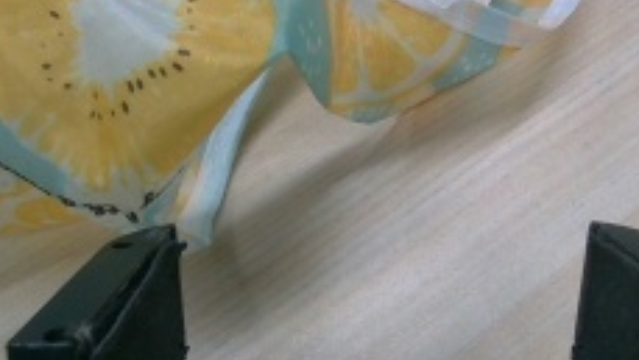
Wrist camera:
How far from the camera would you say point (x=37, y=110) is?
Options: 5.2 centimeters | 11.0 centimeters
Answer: 11.0 centimeters
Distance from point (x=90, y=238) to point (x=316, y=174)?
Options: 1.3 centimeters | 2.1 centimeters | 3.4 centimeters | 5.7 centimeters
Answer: 5.7 centimeters
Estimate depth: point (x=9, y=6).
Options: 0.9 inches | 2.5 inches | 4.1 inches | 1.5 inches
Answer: 4.1 inches
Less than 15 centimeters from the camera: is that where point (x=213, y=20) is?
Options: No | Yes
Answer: Yes
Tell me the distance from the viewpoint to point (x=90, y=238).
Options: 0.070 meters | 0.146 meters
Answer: 0.146 meters
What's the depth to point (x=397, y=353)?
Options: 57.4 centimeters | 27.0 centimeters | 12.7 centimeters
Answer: 12.7 centimeters
